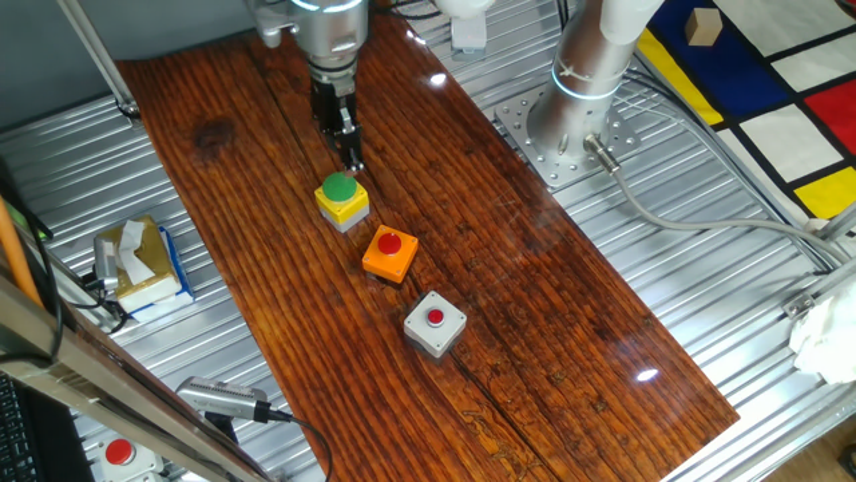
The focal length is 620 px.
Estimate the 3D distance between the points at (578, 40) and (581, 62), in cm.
3.8
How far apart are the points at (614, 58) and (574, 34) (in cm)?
7.6
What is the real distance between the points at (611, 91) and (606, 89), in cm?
2.3
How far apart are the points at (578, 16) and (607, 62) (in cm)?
8.8
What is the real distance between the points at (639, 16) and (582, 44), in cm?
9.9
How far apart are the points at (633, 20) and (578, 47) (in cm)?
10.1
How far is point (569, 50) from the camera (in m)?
1.023
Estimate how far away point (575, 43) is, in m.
1.002
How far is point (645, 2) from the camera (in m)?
0.898
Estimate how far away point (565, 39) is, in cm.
102.9
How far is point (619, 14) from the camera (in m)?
0.899
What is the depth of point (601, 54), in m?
0.988
